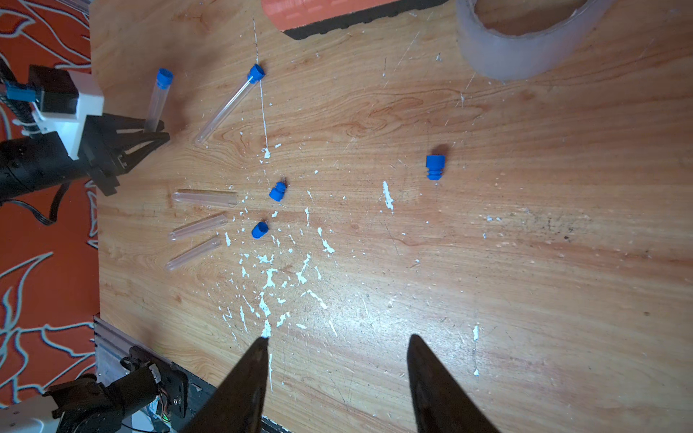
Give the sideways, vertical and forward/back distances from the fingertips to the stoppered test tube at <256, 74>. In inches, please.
4 left, 4 up, 12 forward
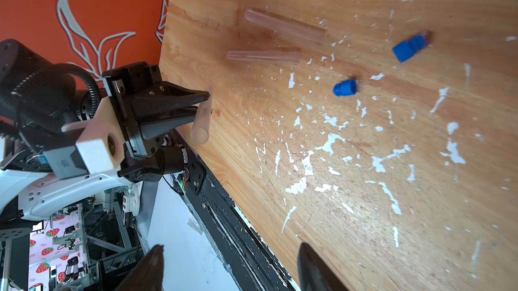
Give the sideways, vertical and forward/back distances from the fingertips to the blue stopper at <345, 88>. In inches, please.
5 right, 1 up, 6 forward
